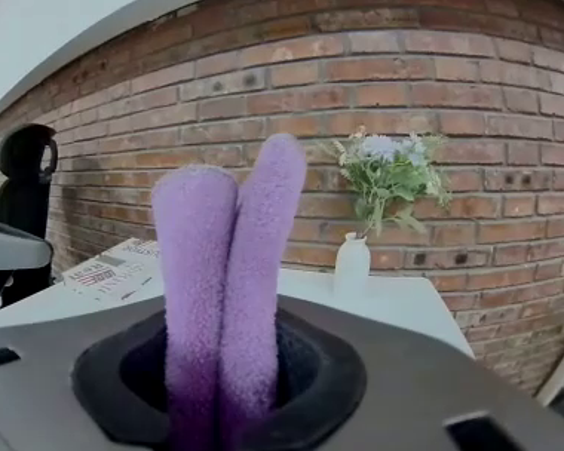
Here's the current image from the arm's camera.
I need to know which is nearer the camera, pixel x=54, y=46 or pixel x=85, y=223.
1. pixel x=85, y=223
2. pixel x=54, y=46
2
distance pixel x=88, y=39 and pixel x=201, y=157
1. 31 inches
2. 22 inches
2
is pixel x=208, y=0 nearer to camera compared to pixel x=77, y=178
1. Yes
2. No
1
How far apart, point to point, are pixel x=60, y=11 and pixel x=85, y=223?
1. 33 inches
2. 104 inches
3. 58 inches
1
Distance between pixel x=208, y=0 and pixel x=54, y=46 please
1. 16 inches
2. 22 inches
2
